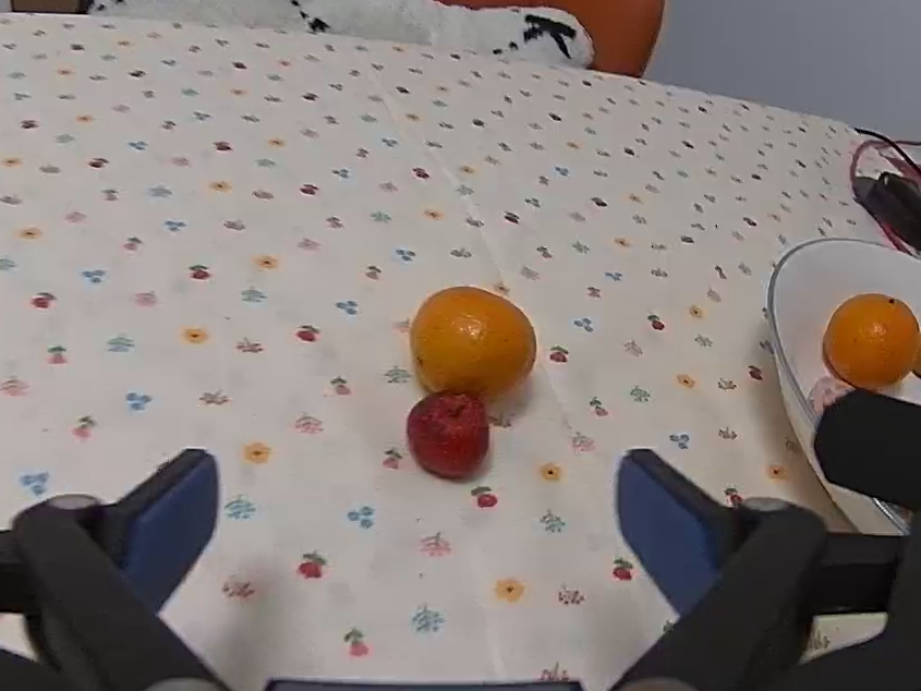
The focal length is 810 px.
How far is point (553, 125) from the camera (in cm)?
43.8
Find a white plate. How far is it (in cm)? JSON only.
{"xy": [814, 277], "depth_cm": 31.3}
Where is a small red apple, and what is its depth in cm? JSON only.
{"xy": [445, 425], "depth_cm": 22.2}
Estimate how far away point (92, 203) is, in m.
0.290
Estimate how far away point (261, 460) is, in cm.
21.8
